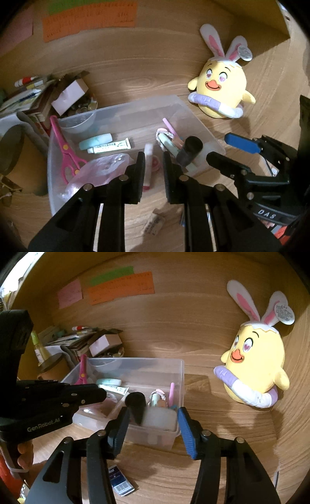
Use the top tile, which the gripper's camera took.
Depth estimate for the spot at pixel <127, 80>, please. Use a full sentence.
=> In this image, the depth of the spot at pixel <127, 80> is roughly 11 in.
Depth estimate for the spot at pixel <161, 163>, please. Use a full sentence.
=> In this image, the depth of the spot at pixel <161, 163> is roughly 9 in.
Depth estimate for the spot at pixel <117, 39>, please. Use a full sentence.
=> In this image, the depth of the spot at pixel <117, 39> is roughly 8 in.
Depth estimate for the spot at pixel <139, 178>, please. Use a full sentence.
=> In this image, the depth of the spot at pixel <139, 178> is roughly 3 in.
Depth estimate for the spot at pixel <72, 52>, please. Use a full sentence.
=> In this image, the depth of the spot at pixel <72, 52> is roughly 7 in.
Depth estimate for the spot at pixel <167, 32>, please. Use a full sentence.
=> In this image, the depth of the spot at pixel <167, 32> is roughly 9 in.
